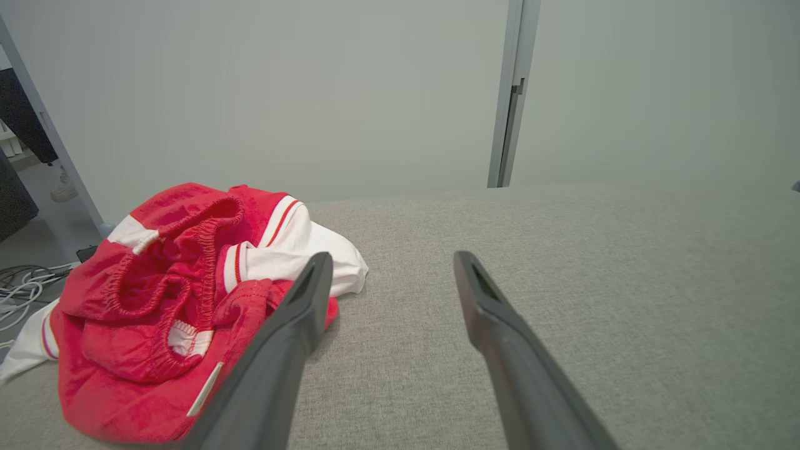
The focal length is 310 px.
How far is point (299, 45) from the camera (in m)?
0.602
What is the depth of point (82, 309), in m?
0.215
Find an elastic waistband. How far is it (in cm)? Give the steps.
Location: (208, 250)
Endpoints: (116, 269), (215, 294)
Apparent size = √((215 - 116)² + (294 - 269)²) = 102 px
Physical size ≈ 7.0 cm
Distance from the camera = focal length · physical size / apparent size = 310 · 7.0 / 102 = 21.3 cm
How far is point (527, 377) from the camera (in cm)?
6.2
